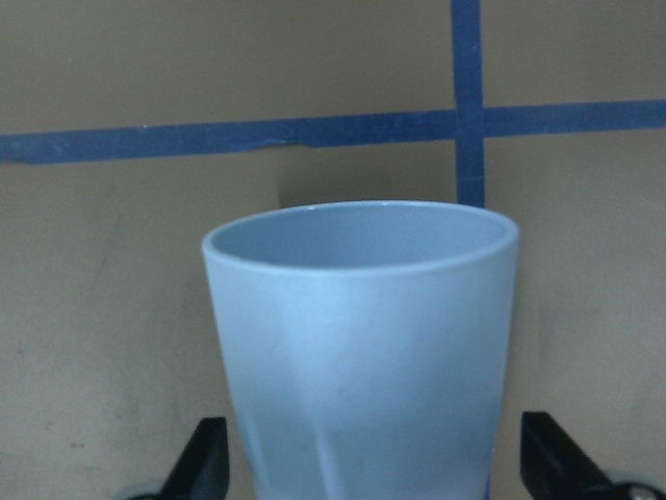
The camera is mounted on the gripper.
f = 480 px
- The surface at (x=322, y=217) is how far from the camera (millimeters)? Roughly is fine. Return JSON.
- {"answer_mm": 156}
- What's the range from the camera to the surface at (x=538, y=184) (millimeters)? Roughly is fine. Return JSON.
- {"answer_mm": 167}
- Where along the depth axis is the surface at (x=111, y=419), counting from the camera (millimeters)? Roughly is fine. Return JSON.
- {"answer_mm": 166}
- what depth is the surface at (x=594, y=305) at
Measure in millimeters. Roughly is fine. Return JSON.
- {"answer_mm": 175}
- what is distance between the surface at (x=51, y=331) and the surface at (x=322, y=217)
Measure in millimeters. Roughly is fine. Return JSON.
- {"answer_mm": 98}
